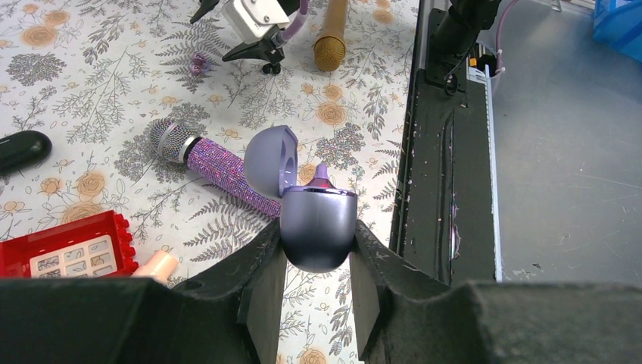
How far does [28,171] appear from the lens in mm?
355

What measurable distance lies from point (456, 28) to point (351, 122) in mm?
239

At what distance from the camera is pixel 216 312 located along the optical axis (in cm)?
5.3

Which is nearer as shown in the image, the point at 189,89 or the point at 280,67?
the point at 189,89

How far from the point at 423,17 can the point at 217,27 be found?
0.378 m

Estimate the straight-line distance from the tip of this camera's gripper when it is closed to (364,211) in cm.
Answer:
26.3

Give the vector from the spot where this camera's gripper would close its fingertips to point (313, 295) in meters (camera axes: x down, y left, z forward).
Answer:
(0.099, 0.008, 0.200)

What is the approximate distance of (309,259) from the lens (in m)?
0.111

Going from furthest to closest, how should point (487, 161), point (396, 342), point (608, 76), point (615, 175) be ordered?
1. point (608, 76)
2. point (615, 175)
3. point (487, 161)
4. point (396, 342)

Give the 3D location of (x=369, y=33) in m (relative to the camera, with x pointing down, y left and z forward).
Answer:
(-0.264, -0.081, 0.564)

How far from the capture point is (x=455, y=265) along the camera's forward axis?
39.1 centimetres

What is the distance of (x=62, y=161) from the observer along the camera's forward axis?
0.367m

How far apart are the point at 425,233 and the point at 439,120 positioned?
0.190m

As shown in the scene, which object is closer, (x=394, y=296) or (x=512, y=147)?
(x=394, y=296)

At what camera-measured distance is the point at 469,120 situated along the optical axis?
50.7 centimetres

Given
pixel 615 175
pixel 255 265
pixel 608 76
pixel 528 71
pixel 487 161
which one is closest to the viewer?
pixel 255 265

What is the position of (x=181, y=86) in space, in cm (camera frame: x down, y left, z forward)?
(-13.5, 19.3, 44.3)

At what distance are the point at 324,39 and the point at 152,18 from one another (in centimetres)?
26.6

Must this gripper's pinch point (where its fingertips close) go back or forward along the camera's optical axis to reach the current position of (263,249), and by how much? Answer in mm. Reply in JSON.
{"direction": "back", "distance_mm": 47}

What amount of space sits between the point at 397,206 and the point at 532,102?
34.2 cm

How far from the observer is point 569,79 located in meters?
0.604

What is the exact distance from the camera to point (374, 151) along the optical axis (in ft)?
1.482

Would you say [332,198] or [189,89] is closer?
[332,198]

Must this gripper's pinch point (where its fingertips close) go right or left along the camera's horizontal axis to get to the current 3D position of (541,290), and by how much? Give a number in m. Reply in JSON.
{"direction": "right", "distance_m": 0.025}

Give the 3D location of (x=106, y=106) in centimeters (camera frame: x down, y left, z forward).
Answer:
(-10.0, 27.4, 40.9)

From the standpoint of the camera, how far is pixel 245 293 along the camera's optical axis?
73 millimetres

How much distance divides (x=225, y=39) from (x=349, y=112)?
0.223m
